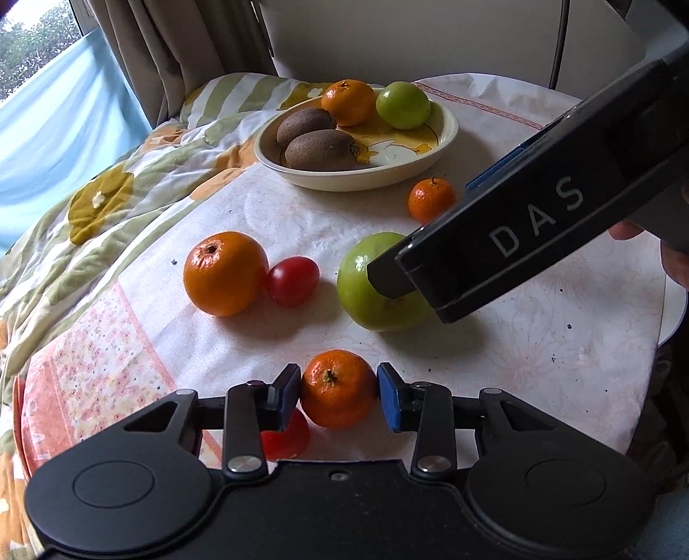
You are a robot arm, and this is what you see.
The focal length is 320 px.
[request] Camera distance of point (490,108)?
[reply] 12.9 in
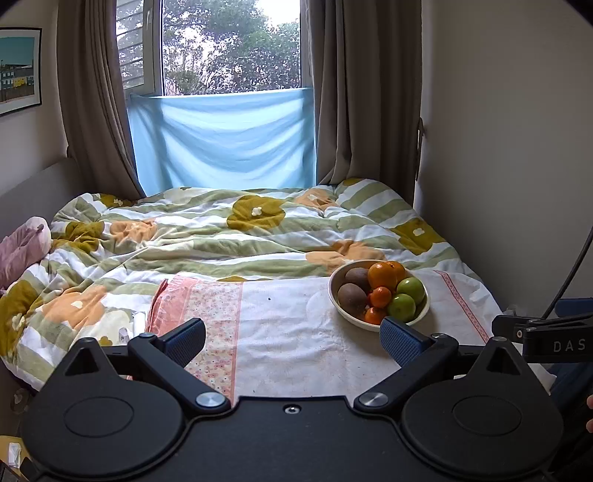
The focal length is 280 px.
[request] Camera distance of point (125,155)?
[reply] 51.9 in
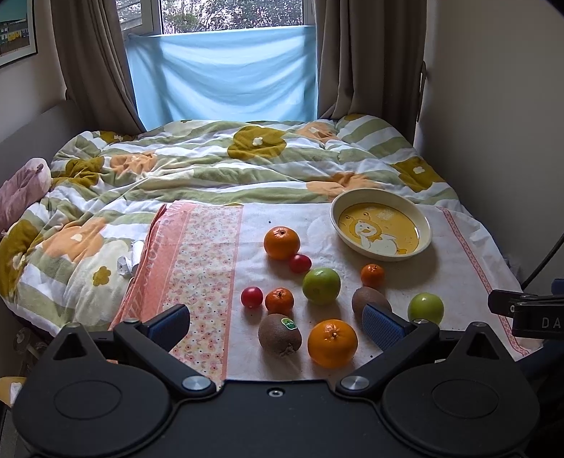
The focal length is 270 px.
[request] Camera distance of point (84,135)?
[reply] 42.1 in
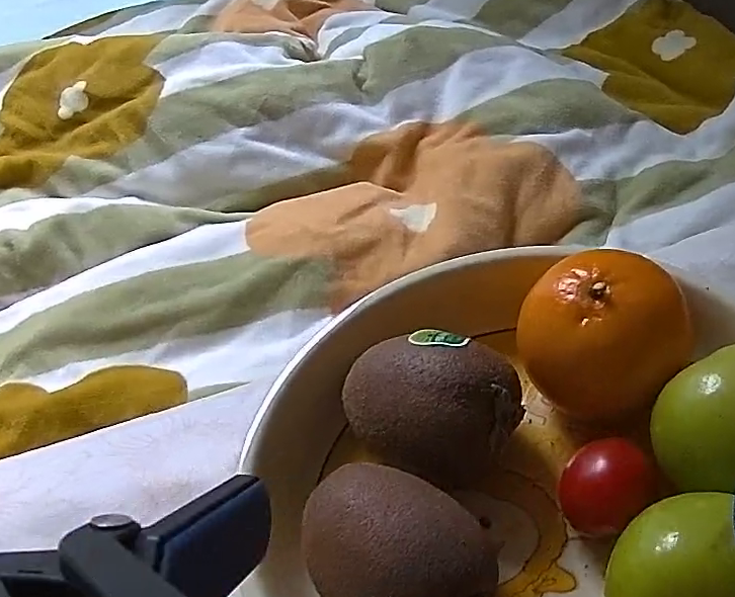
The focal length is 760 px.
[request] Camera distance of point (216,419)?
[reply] 11.9 in
